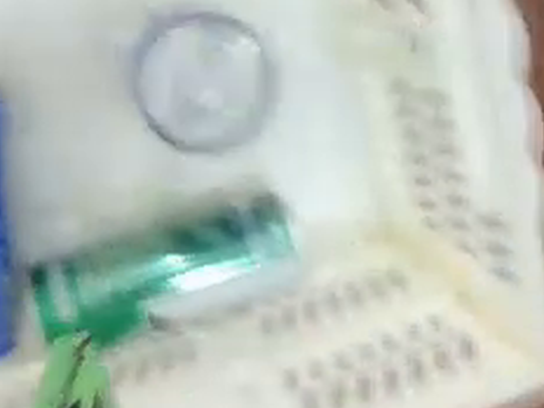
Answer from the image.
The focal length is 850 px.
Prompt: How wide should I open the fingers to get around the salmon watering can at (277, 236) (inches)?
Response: not in the image

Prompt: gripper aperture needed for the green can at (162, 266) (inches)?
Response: 1.8 in

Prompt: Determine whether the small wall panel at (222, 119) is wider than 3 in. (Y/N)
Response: no small wall panel in this image

